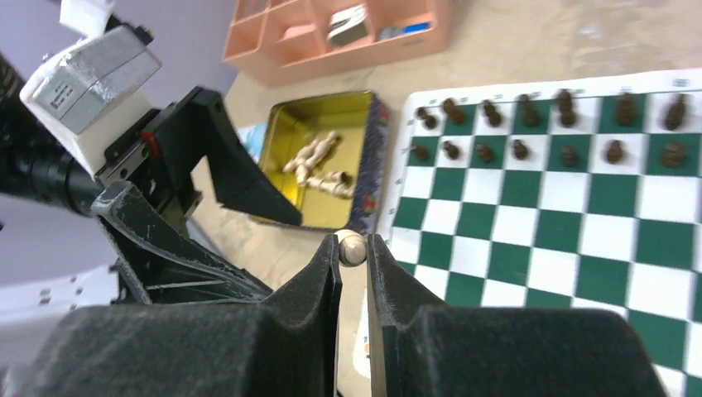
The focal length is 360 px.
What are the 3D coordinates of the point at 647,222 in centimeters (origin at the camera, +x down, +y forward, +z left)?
(1.4, 28.6, -23.4)

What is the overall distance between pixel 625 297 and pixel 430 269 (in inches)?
6.55

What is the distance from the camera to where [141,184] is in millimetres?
221

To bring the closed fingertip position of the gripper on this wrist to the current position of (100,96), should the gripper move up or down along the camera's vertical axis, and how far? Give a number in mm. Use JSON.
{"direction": "up", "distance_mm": 63}

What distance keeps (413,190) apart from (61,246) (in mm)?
635

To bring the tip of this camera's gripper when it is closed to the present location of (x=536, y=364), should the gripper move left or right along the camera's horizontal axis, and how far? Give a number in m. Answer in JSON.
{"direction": "right", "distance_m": 0.017}

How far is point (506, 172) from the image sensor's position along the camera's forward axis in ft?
1.174

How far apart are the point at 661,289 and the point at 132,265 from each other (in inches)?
14.58

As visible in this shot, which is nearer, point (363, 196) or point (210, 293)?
point (210, 293)

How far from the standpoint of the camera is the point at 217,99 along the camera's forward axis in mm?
245

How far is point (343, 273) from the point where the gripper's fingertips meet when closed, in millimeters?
297

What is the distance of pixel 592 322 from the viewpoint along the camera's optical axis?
3.3 cm

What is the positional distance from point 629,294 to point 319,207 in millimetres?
339

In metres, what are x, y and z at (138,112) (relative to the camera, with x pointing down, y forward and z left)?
(-0.054, 0.209, 0.129)

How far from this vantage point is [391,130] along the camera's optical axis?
44.4cm

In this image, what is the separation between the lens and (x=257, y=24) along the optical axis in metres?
0.536

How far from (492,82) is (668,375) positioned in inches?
11.79

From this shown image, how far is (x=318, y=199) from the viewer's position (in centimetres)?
48.4

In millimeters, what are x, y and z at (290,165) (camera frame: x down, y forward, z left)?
(-56, 508, 96)

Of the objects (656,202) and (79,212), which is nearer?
(79,212)

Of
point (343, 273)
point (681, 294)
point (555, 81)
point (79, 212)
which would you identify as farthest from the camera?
point (343, 273)

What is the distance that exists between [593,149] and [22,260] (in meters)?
0.836

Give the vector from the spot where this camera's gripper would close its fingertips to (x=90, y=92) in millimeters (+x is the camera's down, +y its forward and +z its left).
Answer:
(-64, 5, 115)

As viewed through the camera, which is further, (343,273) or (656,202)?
(343,273)

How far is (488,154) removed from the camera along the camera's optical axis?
359mm

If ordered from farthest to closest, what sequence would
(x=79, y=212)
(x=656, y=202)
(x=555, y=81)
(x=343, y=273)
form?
(x=343, y=273)
(x=555, y=81)
(x=656, y=202)
(x=79, y=212)

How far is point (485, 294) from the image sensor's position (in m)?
0.342
